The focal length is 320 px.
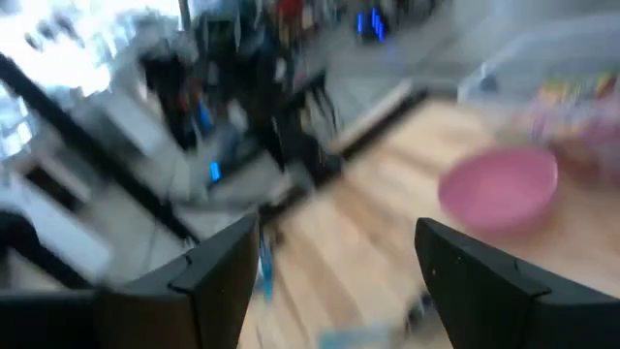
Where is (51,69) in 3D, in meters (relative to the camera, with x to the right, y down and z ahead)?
(-3.478, -1.429, 4.215)

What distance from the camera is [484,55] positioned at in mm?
2816

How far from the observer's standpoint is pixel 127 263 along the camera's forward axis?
12.336 feet

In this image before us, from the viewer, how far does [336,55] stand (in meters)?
5.832

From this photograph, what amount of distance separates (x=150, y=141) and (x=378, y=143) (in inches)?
215.92

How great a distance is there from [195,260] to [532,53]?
639mm

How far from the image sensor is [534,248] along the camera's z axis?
1.339 feet

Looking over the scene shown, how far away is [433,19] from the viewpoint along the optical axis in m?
4.393

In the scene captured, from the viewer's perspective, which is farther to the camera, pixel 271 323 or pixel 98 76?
pixel 98 76

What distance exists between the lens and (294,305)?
0.571 metres

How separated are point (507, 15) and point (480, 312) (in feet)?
13.166

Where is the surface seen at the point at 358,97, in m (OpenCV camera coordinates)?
(0.583, -0.933, 3.775)

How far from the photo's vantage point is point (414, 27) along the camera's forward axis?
4.646m

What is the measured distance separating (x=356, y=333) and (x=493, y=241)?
23.6 centimetres

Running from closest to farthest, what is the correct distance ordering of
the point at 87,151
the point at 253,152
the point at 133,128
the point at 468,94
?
the point at 468,94, the point at 87,151, the point at 253,152, the point at 133,128

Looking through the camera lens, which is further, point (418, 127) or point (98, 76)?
point (98, 76)

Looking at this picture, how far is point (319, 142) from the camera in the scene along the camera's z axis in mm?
825

